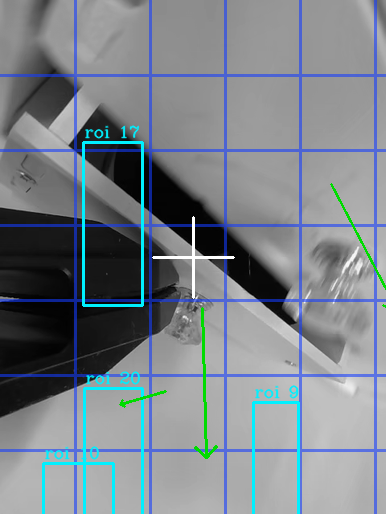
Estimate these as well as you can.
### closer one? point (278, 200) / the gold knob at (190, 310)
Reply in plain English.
Point (278, 200) is in front.

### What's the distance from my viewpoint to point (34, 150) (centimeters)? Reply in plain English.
7.0 centimeters, roughly.

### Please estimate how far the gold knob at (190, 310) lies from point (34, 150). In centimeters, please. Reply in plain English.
About 6.7 centimeters apart.

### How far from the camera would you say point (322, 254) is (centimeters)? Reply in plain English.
Roughly 8.3 centimeters from the viewpoint.

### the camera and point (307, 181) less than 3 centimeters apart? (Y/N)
N

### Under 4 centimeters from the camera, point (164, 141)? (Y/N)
N

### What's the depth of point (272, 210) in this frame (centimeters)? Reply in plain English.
Somewhere near 8.3 centimeters.

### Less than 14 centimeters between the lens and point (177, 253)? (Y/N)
Y

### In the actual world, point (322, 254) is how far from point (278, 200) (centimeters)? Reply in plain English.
roughly 1.9 centimeters

